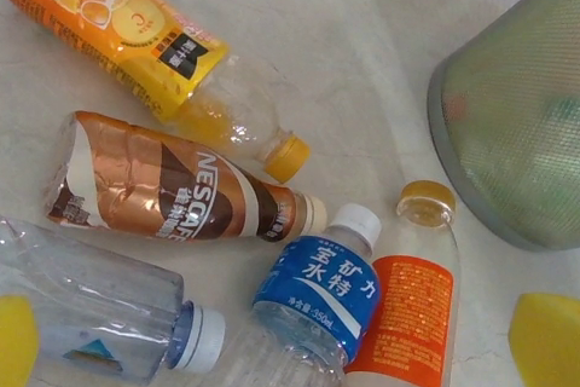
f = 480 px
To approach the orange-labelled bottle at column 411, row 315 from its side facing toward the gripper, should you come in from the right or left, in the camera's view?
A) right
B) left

B)

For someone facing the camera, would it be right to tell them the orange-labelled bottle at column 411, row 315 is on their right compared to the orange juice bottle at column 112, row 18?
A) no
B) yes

A)

